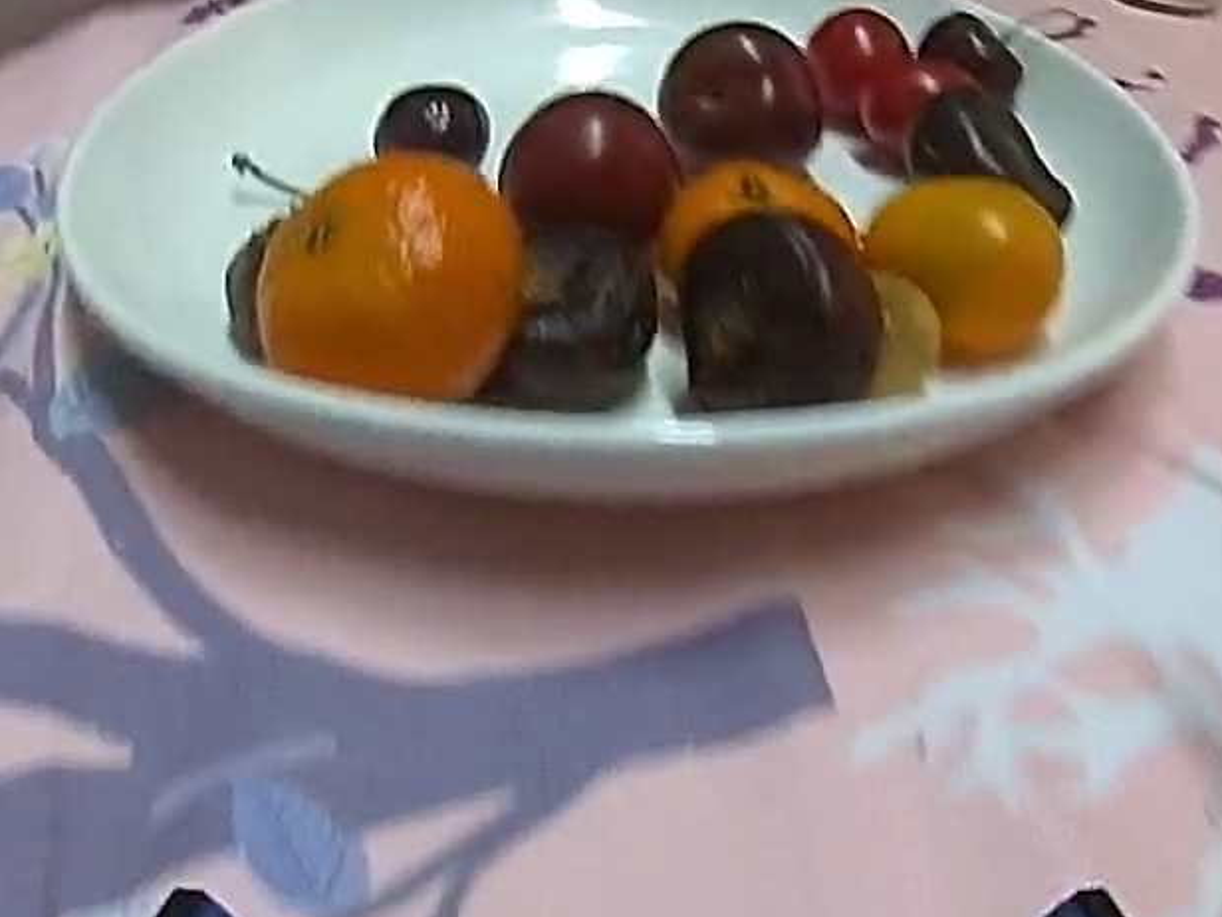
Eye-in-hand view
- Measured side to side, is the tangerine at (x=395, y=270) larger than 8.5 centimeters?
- No.
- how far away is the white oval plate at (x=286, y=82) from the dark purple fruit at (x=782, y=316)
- 18.8 centimeters.
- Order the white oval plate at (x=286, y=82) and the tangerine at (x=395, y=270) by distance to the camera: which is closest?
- The tangerine.
